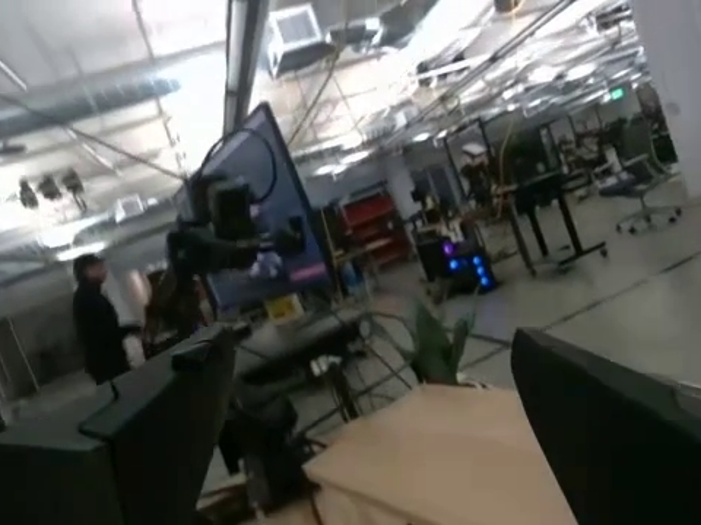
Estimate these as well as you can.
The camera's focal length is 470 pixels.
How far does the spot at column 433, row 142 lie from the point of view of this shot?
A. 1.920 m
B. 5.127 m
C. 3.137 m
B. 5.127 m
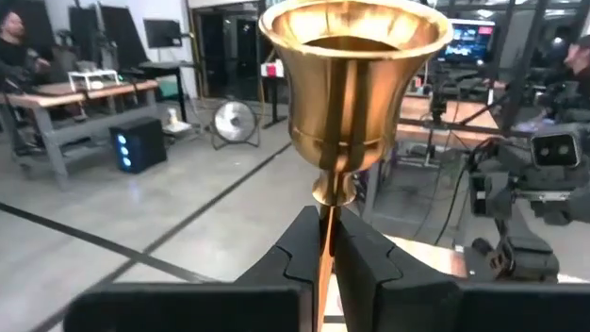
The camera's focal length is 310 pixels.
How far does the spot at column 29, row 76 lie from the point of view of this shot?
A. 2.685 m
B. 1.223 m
A. 2.685 m
